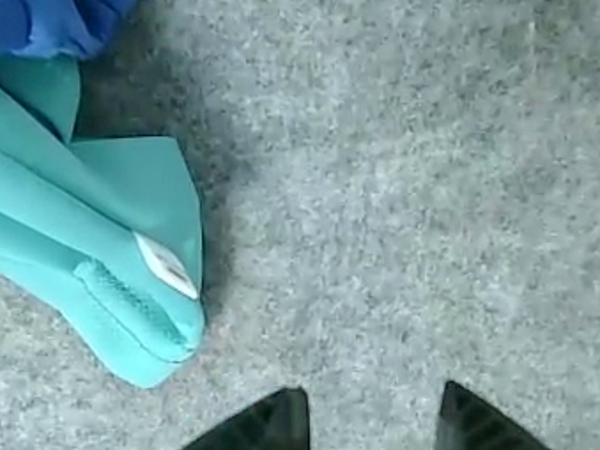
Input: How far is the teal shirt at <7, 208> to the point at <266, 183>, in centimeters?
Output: 7.1 cm.
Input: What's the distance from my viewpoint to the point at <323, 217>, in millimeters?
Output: 202 mm.
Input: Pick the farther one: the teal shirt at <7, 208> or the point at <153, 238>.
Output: The point at <153, 238>.
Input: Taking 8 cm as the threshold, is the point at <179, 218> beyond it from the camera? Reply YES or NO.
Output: YES.
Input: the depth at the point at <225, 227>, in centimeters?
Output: 20.5 cm.
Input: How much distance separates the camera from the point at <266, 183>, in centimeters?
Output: 20.1 cm.
